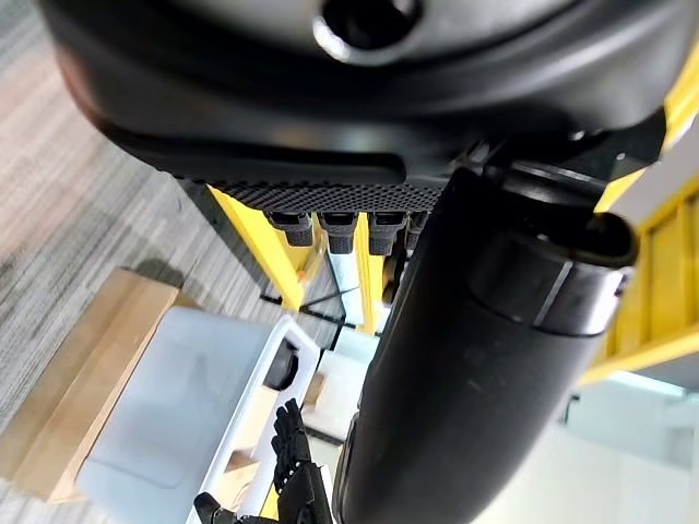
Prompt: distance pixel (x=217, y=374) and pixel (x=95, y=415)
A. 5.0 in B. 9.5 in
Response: B

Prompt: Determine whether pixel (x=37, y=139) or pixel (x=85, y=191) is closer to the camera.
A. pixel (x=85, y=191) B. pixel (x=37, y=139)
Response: B

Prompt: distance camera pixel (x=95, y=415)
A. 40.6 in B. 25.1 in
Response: B

